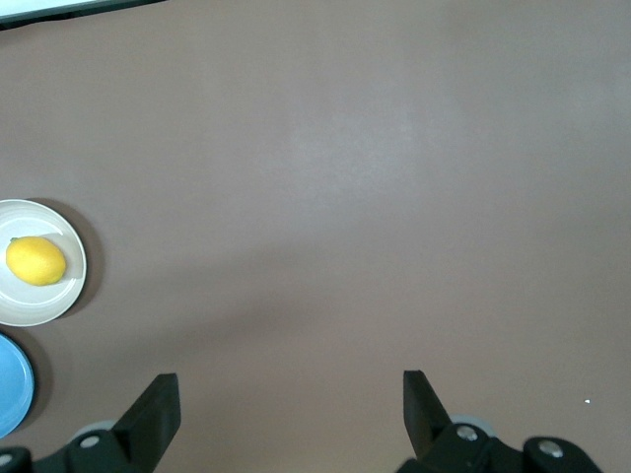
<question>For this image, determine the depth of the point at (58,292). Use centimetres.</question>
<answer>60.2 cm</answer>
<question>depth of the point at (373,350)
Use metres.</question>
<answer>0.647 m</answer>
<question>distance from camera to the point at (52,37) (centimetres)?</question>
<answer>57.9 cm</answer>
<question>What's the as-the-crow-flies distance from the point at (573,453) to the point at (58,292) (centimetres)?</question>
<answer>69.7 cm</answer>
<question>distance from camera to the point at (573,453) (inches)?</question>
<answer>3.7 in</answer>
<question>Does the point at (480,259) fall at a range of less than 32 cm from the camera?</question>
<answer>No</answer>
